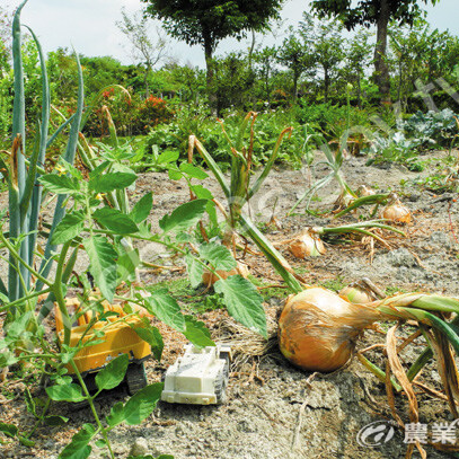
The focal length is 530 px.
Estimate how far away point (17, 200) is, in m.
0.507
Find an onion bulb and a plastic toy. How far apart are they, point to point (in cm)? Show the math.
Onion bulb: pixel (321, 329), depth: about 55.3 cm
Plastic toy: pixel (109, 343), depth: about 50.5 cm
Gap in the image plane: about 21.2 cm
Depth gap = 55.3 - 50.5 = 4.8 cm
Total distance = sqrt(gap in the image plane^2 + depth gap^2) = sqrt(21.2^2 + 4.8^2) = 21.7 cm
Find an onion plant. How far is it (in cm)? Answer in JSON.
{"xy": [246, 191], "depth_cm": 80.6}
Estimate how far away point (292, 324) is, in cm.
56.9
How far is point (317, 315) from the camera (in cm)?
55.7
